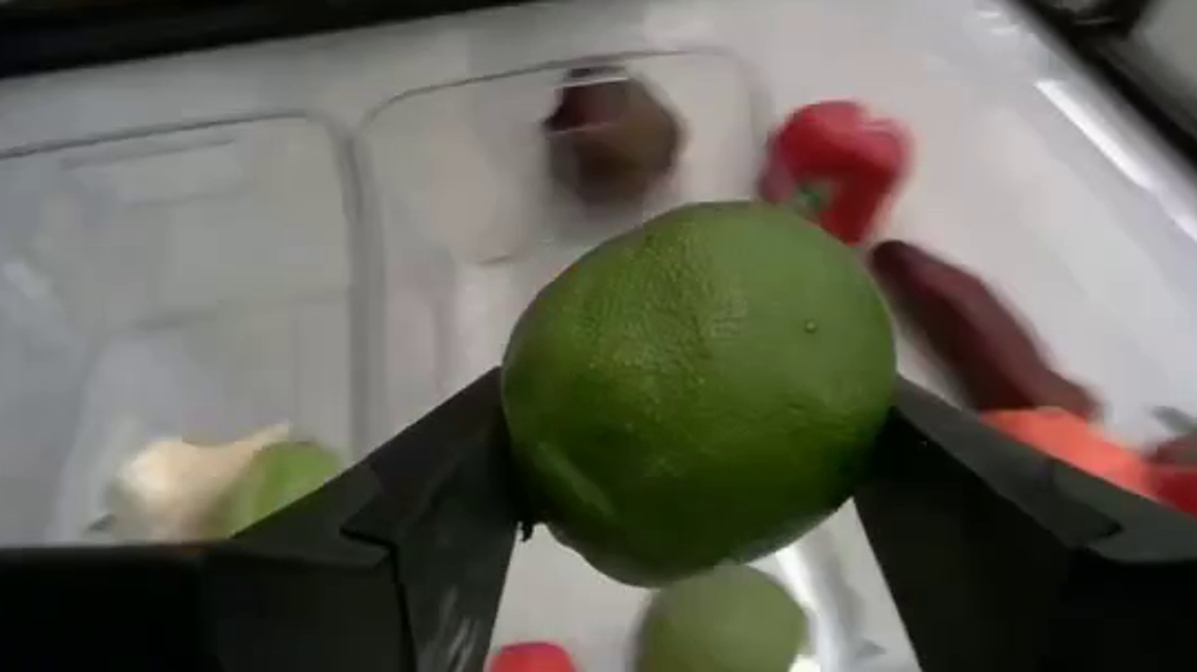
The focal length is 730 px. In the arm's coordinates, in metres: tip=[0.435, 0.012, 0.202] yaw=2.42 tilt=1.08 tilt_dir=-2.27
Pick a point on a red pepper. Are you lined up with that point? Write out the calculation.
Red pepper: at (836, 165)
Going straight down, the gripper lands at: (683, 399)
Offset right in the picture ≈ 0.093 m
Offset up in the picture ≈ 0.219 m
Picture right, in the arm's axes = (cos(yaw), sin(yaw)) = (cos(2.42), sin(2.42)) = (-0.751, 0.661)
Picture up, in the arm's axes = (-sin(yaw), cos(yaw)) = (-0.661, -0.751)
Move = offset right * picture right + offset up * picture up = 0.093 * (-0.751, 0.661) + 0.219 * (-0.661, -0.751) = (-0.215, -0.103) m
Target = tip + move = (0.435, 0.012) + (-0.215, -0.103) = (0.220, -0.091) m
Distance to move = sqrt((-0.215)^2 + (-0.103)^2) = 0.238 m
Lined up (within 0.02 m)? 0.238 >= 0.02, so no
